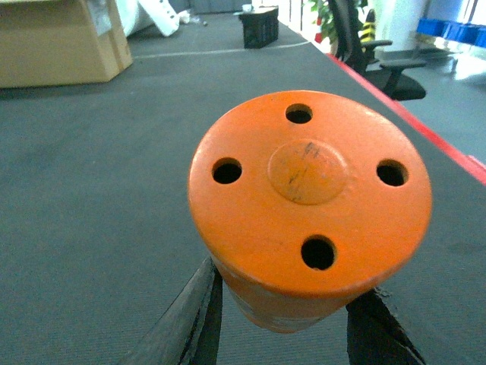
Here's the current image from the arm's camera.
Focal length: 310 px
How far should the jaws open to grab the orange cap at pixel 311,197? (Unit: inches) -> About 2.0 in
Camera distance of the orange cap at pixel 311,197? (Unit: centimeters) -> About 6.2 cm
